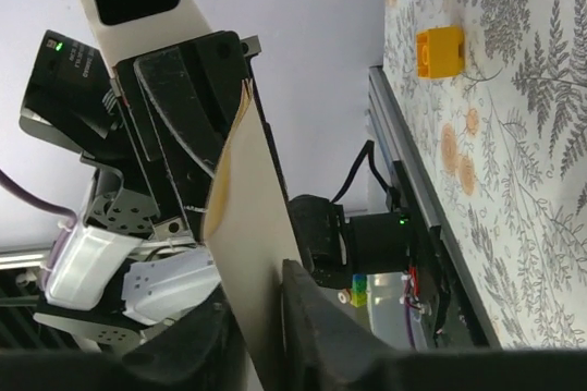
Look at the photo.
(1) Check whether the sheet at column 572, row 135 lies right of the TCP.
Solution: Yes.
(2) How much further along its pointing direction must the tool tip go to reach the level of the sheet at column 572, row 135?
Solution: 66 millimetres.
